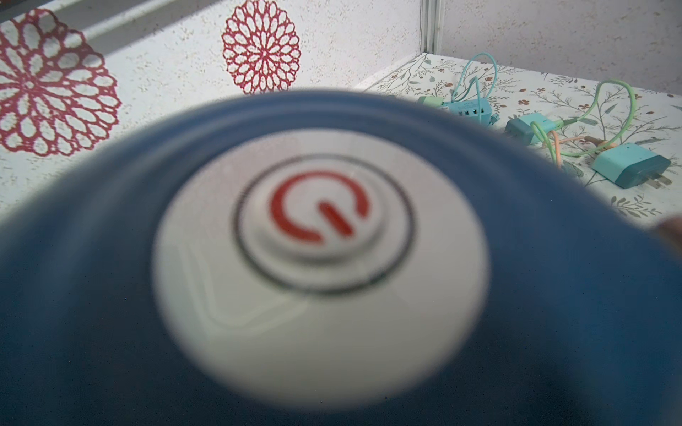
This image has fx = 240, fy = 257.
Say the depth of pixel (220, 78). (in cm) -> 45.6 centimetres.
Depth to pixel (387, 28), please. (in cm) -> 58.3 centimetres.
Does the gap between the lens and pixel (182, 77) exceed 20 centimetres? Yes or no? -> Yes.
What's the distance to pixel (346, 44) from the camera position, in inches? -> 21.7 inches.
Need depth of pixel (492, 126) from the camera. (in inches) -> 15.7 inches.
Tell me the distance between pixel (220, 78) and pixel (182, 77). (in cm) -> 6.3 centimetres.
